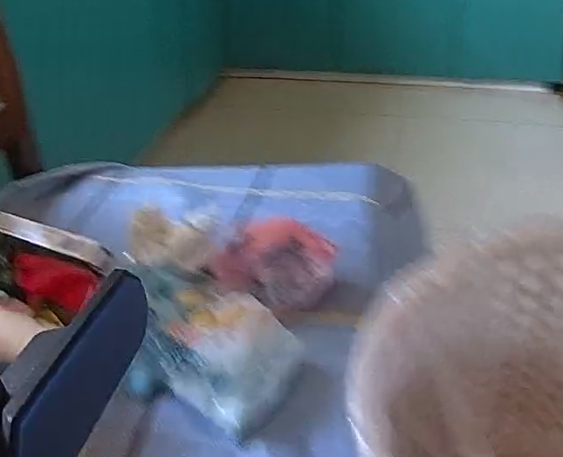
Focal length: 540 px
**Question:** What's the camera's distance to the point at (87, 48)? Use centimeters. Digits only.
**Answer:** 109.7

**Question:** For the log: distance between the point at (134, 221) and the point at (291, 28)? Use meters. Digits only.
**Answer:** 1.557

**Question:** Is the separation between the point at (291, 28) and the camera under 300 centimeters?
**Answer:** yes

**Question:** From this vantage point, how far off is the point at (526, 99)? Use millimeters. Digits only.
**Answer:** 1684

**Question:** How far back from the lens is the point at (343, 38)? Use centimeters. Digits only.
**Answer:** 177.2

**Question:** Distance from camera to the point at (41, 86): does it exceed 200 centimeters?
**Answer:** no

